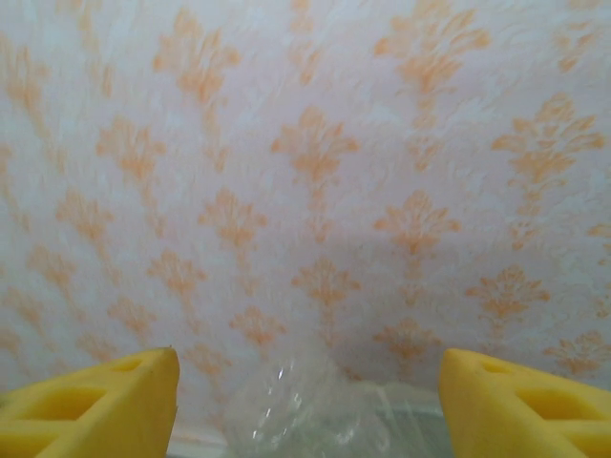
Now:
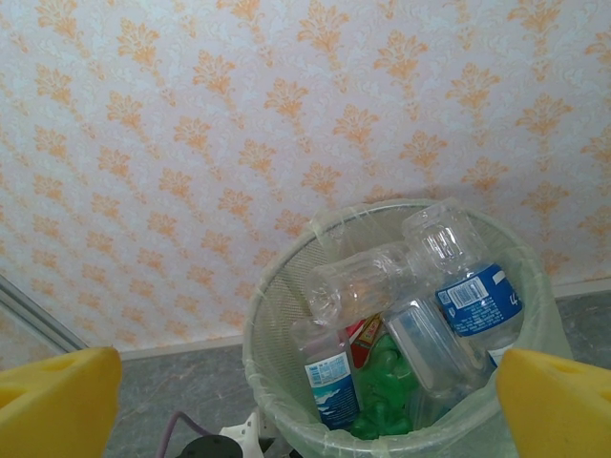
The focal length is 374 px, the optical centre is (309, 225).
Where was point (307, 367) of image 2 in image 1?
out of view
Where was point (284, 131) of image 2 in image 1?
[291, 197]
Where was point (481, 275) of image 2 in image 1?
out of view
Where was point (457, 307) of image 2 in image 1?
out of view
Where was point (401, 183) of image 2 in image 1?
[449, 328]
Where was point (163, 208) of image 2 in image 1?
[57, 246]
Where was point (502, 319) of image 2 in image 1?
out of view
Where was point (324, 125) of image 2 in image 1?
[363, 210]
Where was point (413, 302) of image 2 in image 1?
out of view
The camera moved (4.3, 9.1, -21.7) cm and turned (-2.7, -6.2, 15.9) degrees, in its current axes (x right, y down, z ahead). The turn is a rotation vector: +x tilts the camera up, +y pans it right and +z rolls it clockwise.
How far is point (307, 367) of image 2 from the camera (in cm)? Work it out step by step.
Match in image 1: out of view, so can't triangulate
Estimated depth ≈ 35.1 cm
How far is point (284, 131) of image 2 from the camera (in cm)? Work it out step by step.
Match in image 1: (291, 197)
Lens distortion: small
With the camera's turn undone = (291, 197) rotated by (2.7, 6.2, -15.9) degrees = (322, 180)
Shift in y = 180 − 131 = 49 px
Pixels from centre = 180 − 225 = -45 px
Depth = (focal length × move down − pixels from centre × move ahead) ÷ shift = (374 × 9.1 − (-45) × (-21.7)) ÷ 49 = (3403.4 − 976.5) ÷ 49 = 2426.9 ÷ 49 = 49.5 cm
